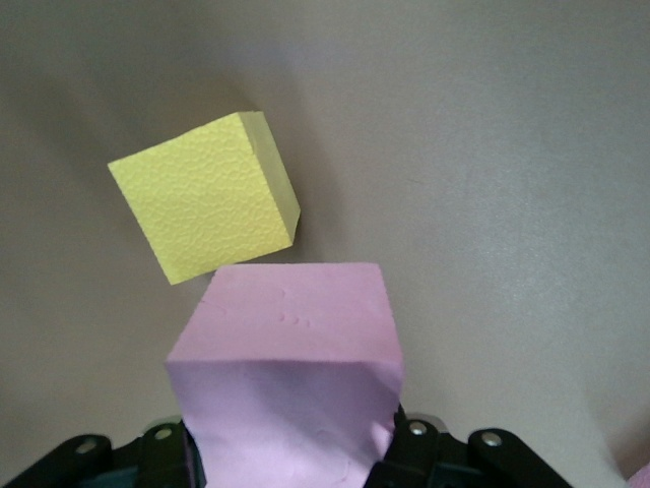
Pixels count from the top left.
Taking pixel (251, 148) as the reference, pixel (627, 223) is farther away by six centimetres.
